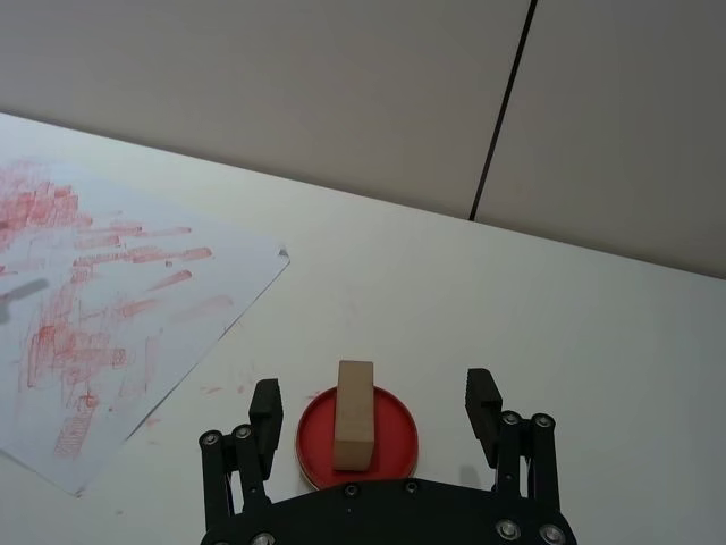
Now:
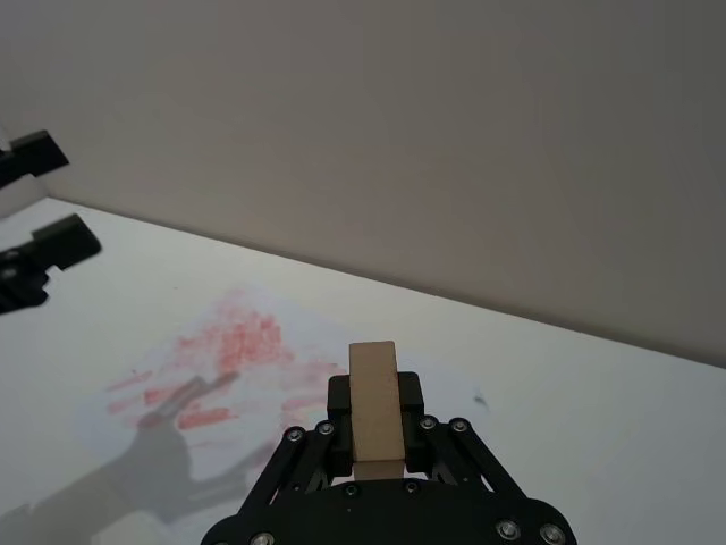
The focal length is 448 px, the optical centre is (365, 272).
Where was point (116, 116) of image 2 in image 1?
out of view
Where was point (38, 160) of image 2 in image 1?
out of view
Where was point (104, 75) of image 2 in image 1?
out of view
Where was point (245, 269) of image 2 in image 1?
[38, 146]
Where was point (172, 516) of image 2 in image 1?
out of view
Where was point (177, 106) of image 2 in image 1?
out of view
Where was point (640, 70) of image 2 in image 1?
out of view
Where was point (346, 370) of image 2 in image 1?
[150, 231]
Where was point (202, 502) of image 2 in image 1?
out of view
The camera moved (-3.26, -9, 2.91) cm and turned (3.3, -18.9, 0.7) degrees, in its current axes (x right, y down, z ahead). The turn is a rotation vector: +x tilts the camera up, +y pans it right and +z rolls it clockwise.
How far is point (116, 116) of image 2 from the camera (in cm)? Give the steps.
Match in image 1: out of view, so can't triangulate
Depth by eye ≈ 53.3 cm
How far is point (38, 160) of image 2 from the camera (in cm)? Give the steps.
Match in image 1: out of view, so can't triangulate
Depth by eye ≈ 24.0 cm
